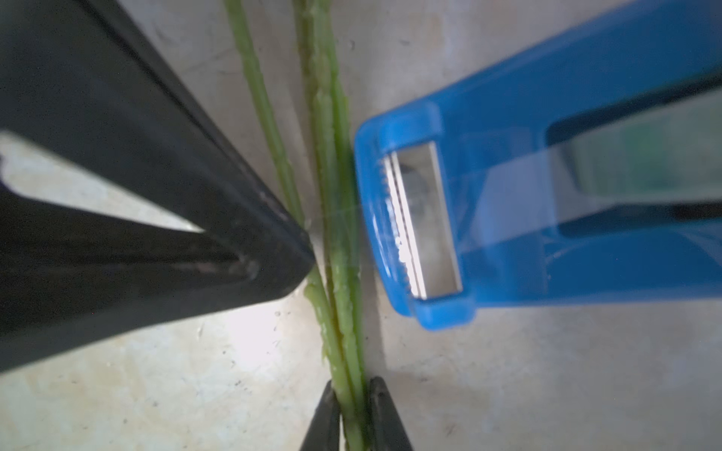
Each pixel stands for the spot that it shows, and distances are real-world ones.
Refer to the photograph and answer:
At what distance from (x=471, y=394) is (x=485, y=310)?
3.0 centimetres

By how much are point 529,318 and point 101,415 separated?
17.1 centimetres

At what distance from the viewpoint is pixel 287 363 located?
0.10m

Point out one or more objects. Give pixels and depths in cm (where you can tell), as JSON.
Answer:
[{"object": "stems", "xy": [326, 129], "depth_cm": 7.8}, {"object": "cutter", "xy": [406, 218]}]

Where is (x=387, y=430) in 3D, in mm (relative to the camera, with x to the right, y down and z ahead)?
(8, 49, 67)

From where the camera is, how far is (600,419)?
3.56 inches

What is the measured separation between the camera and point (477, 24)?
0.243 feet

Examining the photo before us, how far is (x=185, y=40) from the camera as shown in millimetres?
80

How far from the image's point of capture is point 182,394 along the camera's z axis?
0.10 meters

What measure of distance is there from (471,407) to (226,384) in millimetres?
93

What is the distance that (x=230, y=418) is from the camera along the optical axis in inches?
3.94

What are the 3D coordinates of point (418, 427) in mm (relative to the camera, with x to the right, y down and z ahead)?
(23, 68, 95)

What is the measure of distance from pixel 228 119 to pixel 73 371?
4.49 inches

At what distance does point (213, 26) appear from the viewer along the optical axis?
79 millimetres

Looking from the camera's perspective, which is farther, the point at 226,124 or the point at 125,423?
the point at 125,423

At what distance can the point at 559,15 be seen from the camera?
7.3 cm

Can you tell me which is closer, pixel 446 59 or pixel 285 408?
pixel 446 59
